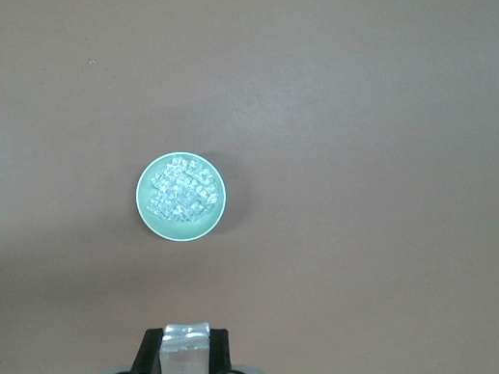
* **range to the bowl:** 577 millimetres
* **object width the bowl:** 138 millimetres
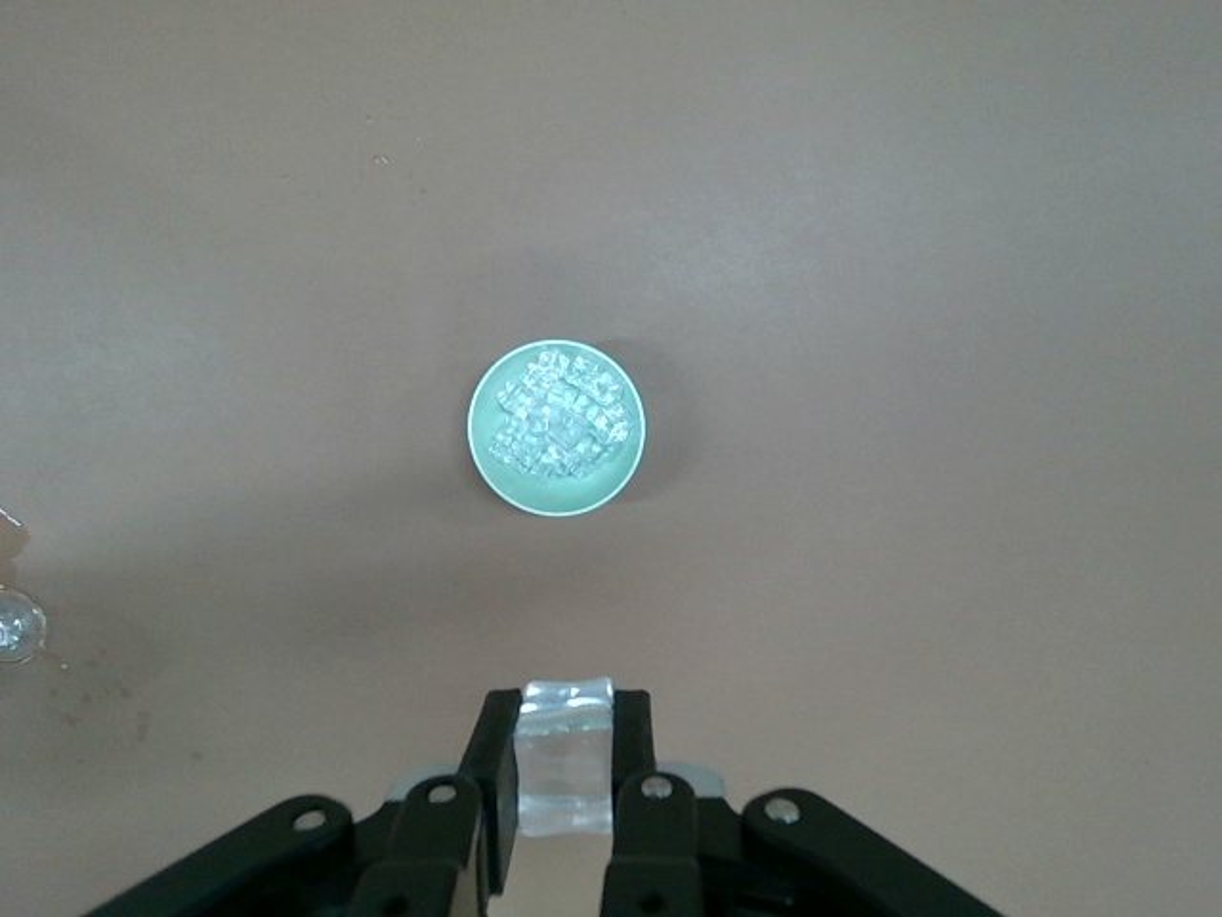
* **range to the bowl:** 591 millimetres
